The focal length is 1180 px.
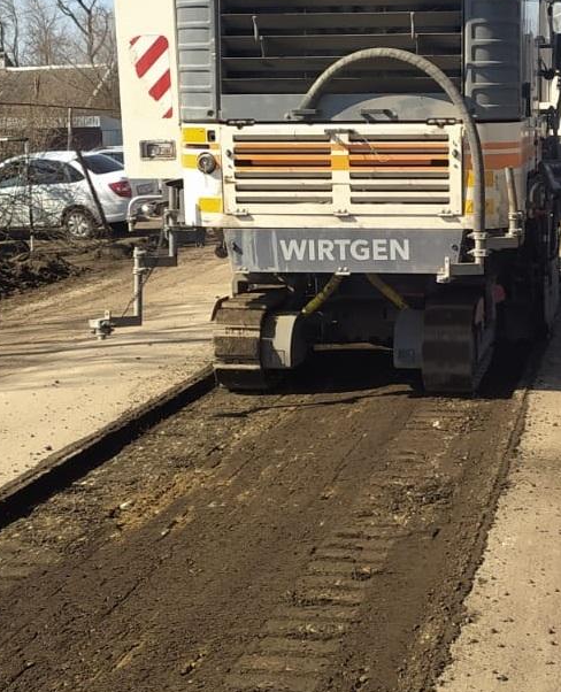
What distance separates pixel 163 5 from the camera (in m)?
7.69

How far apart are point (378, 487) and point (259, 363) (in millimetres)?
2009

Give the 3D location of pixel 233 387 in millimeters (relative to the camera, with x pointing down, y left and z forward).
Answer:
(288, 316, 8464)

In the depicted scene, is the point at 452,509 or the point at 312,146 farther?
the point at 312,146

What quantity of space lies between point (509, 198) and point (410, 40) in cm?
113

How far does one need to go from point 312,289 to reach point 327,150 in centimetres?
142

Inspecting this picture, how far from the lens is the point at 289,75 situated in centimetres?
714

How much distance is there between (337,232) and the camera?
23.7ft

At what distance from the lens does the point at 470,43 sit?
682 centimetres

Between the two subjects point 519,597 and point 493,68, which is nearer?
point 519,597

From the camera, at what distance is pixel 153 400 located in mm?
8143

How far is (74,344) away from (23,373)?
45.6 inches

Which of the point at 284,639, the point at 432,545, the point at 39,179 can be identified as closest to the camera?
the point at 284,639

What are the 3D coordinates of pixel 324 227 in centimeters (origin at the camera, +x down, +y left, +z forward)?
(-74, -28, 725)

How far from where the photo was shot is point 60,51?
8036 cm

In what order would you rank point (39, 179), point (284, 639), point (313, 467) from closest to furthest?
1. point (284, 639)
2. point (313, 467)
3. point (39, 179)

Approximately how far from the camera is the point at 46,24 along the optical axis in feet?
265

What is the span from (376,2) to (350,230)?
1377 mm

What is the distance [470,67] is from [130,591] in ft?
11.9

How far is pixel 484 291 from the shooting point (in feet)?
25.9

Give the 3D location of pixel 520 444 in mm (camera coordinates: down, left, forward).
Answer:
(587, -1435, 7003)

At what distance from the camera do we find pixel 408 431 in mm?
7367
